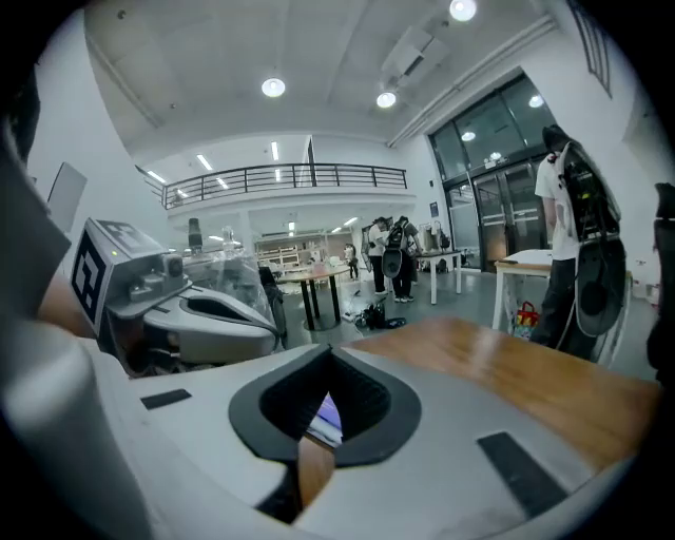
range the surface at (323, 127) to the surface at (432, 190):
3.79 meters
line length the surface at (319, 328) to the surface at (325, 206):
3.37 meters
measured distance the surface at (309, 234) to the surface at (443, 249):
4.38 meters
